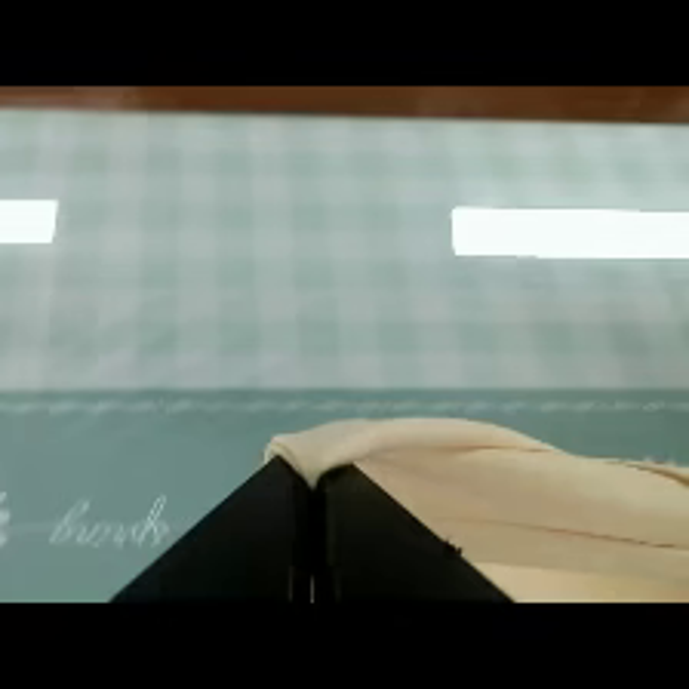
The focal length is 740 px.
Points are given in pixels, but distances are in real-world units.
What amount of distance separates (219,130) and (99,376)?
32.7 cm

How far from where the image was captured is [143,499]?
0.62 m

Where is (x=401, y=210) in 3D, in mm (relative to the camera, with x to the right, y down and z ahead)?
(86, -157, 795)

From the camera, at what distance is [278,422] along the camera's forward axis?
0.66 m

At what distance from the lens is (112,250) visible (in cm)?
74.0

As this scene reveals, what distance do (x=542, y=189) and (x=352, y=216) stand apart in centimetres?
22.3

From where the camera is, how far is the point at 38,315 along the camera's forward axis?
0.70m

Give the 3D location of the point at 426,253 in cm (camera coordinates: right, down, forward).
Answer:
(10.9, -10.7, 76.9)

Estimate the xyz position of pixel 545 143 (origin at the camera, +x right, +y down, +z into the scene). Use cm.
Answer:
(26.2, -24.9, 86.1)

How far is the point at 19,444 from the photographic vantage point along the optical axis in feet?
2.08

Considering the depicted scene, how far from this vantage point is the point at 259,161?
813 mm

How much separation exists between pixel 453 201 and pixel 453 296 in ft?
0.42

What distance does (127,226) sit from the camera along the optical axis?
756mm

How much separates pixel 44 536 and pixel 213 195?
384 millimetres

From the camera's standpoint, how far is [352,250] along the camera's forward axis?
2.503 feet

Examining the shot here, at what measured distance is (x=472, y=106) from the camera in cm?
88.1

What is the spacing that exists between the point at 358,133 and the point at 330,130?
0.03m

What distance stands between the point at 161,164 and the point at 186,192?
1.87 inches
